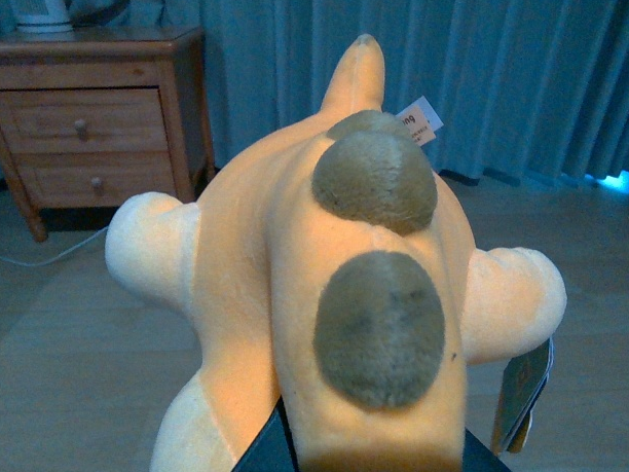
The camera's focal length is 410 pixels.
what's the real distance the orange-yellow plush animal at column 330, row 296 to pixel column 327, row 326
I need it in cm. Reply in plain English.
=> Roughly 0.5 centimetres.
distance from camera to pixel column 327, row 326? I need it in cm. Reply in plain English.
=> Roughly 6.3 centimetres from the viewpoint.
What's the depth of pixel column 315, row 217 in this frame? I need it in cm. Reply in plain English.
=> Approximately 7.2 centimetres.
